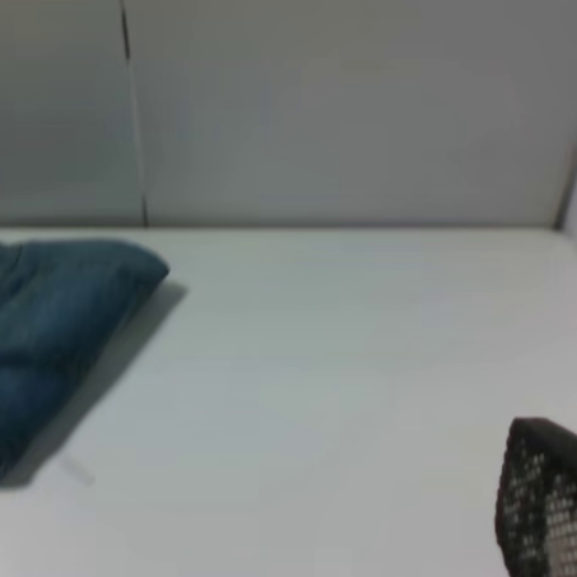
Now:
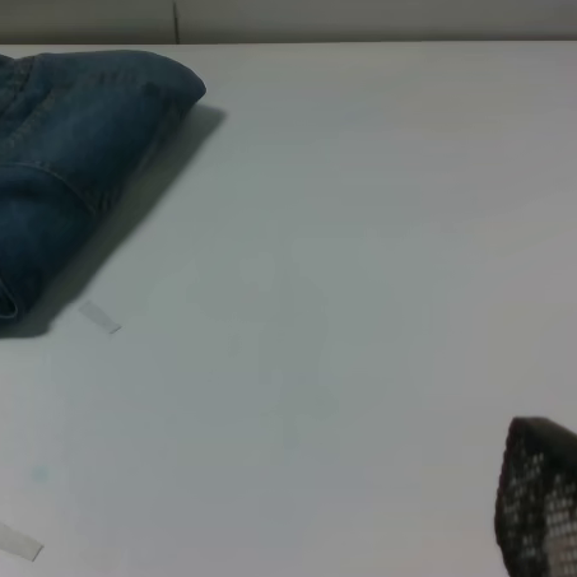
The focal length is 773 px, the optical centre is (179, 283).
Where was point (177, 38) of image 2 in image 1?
[146, 223]
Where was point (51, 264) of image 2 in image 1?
[35, 423]
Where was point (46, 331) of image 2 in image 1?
[29, 483]
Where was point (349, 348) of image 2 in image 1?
[294, 494]
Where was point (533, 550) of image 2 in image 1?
on the gripper
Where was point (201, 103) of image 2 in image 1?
[166, 280]
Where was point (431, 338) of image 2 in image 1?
[364, 484]
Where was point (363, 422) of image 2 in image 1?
[307, 561]
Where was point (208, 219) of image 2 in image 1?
[172, 381]
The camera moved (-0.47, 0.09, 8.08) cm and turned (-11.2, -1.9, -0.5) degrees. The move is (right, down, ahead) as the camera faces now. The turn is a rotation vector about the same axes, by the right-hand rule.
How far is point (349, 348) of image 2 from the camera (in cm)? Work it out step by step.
Match in image 1: (294, 494)
Lens distortion: small
Corrected for the turn = (294, 494) rotated by (11.2, 1.9, 0.5) degrees = (315, 340)
Disparity in x = 315 − 349 = -34 px
Pixels from centre = 315 − 179 = 136 px
Depth = (focal length × move right − pixels from centre × move ahead) ÷ disparity = (773 × (-0.47) − 136 × 8.08) ÷ (-34) = (-363.31 − 1098.88) ÷ (-34) = -1462.19 ÷ (-34) = 43.0 cm
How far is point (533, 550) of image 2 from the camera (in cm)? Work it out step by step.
Match in image 1: it moves with the camera, so can't triangulate
Depth ≈ 10.3 cm
